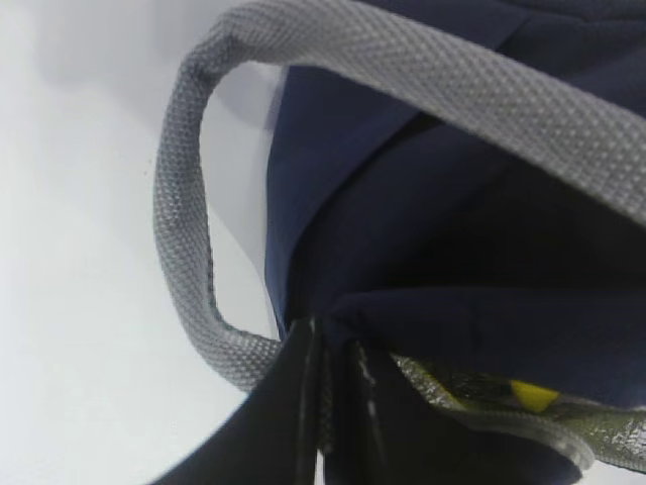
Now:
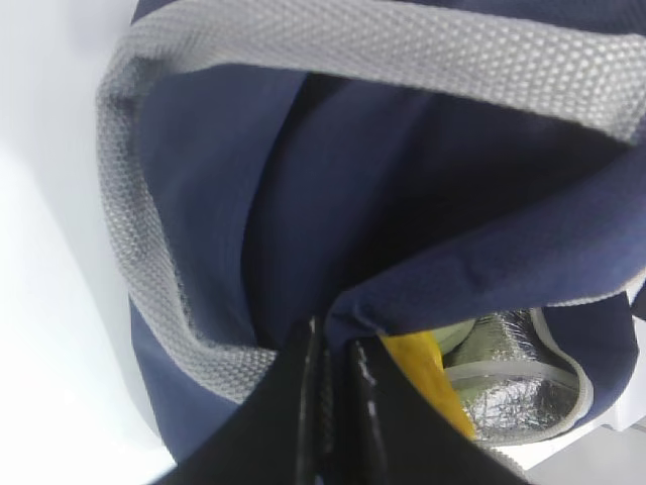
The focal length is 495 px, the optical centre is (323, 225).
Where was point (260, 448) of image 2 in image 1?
on the gripper
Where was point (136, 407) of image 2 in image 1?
hidden
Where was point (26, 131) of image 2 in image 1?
[260, 94]
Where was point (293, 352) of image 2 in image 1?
on the gripper
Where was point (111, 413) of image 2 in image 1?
hidden
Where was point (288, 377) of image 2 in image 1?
on the gripper
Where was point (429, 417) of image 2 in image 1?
on the gripper
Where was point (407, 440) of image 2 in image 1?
on the gripper
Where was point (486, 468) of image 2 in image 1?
on the gripper
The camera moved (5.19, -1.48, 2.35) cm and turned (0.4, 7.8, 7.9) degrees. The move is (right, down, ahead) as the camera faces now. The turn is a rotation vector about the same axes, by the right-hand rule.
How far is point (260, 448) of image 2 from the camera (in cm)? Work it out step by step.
Same point in image 1: it moves with the camera, so can't triangulate
Depth by eye ≈ 6.8 cm
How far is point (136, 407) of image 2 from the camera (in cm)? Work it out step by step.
Same point in image 1: hidden, so can't triangulate
Depth by eye ≈ 24.1 cm
